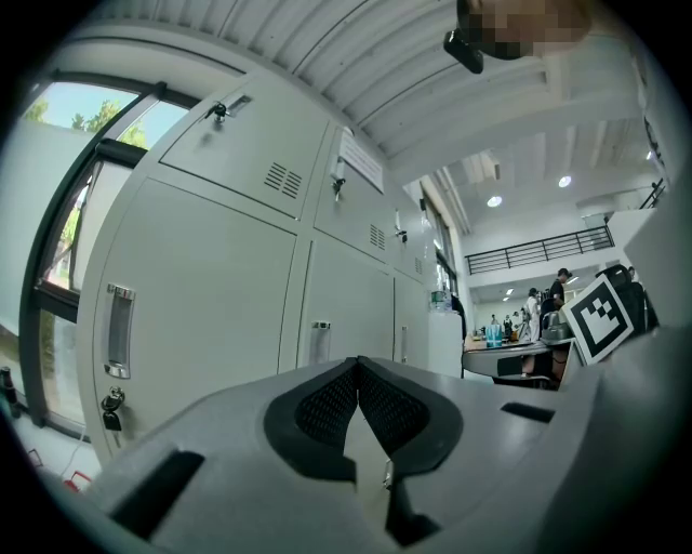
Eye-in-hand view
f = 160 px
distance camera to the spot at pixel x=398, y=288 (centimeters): 49.9
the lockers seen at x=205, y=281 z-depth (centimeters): 17.2
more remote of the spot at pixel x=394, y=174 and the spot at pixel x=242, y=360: spot at pixel x=394, y=174
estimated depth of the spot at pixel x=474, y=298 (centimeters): 479.8
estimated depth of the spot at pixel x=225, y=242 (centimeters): 19.5
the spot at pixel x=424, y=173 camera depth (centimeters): 139.5
